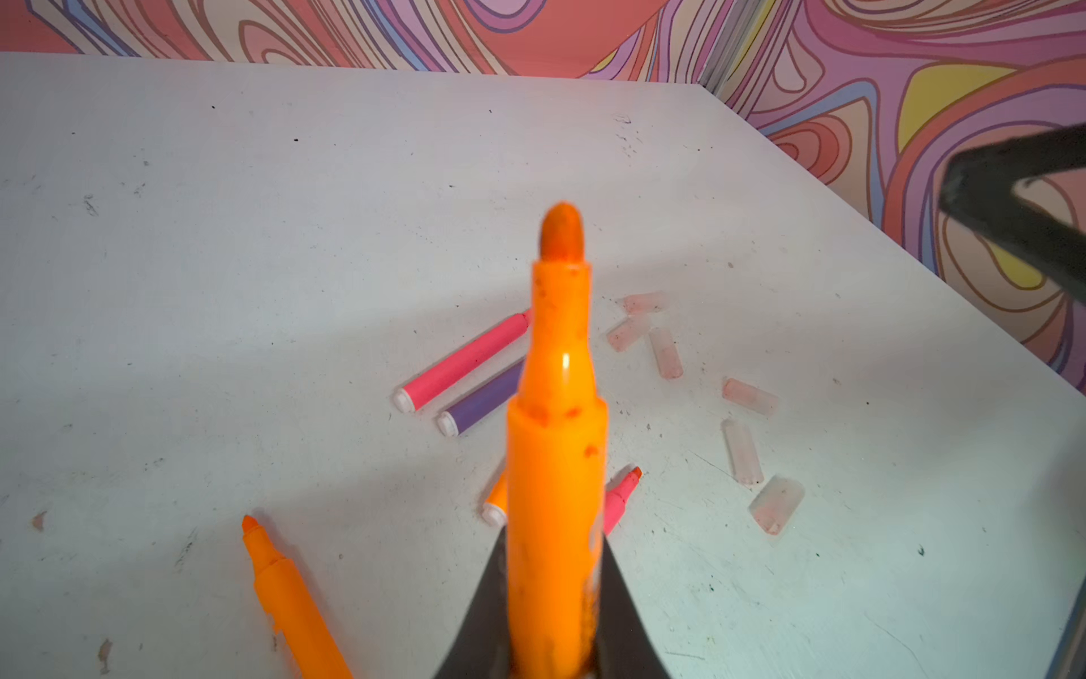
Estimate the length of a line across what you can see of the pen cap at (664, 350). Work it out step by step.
Real size: about 4.2 cm
Opposite edges: (658, 328), (673, 378)
Apparent size = sqrt((673 - 658)^2 + (378 - 328)^2) = 52 px
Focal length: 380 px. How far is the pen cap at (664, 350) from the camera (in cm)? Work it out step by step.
Depth = focal length * real size / apparent size = 380 * 4.2 / 52 = 30.7 cm
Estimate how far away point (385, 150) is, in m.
0.36
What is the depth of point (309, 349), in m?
0.23
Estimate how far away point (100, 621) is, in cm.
14.8
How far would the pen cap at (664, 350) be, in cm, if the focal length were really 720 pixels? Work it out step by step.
Depth = focal length * real size / apparent size = 720 * 4.2 / 52 = 58.2 cm
